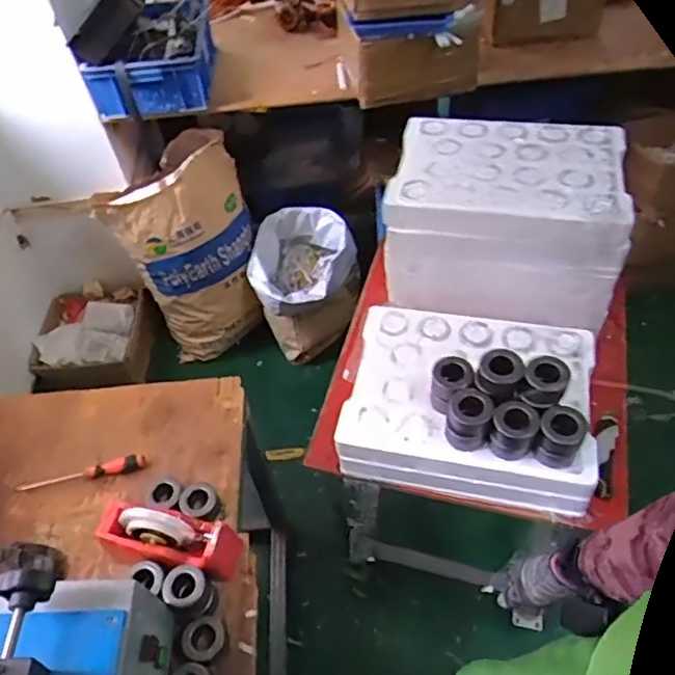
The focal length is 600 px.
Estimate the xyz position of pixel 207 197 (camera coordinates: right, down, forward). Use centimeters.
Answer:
(-35.8, -38.3, 163.7)

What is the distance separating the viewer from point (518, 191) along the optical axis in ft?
3.11

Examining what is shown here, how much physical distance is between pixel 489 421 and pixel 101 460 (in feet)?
2.23

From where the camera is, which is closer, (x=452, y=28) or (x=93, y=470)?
(x=93, y=470)

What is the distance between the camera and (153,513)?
868mm

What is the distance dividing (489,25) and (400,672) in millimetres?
1631

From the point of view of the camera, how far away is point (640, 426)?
1.76 meters

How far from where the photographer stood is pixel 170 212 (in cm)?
158.9

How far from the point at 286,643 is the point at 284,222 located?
117.9 centimetres

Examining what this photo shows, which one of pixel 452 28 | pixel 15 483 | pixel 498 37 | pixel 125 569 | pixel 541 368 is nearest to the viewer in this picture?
pixel 541 368

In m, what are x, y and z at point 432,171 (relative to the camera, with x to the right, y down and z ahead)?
(0.160, -0.280, 1.007)

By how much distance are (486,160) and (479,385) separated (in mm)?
405

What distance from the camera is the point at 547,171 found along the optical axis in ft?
3.19

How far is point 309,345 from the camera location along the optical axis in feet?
6.24

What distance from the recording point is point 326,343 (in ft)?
6.22

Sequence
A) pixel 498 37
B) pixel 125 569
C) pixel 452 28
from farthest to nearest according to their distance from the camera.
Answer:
pixel 498 37
pixel 452 28
pixel 125 569

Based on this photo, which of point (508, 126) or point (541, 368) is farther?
point (508, 126)

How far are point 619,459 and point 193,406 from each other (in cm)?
74.0

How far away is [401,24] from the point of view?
134.2 cm

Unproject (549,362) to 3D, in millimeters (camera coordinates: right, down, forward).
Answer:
(298, 36, 836)

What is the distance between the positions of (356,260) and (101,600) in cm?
134.7

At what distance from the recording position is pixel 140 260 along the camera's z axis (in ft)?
5.59

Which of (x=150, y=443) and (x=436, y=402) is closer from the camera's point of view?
(x=436, y=402)
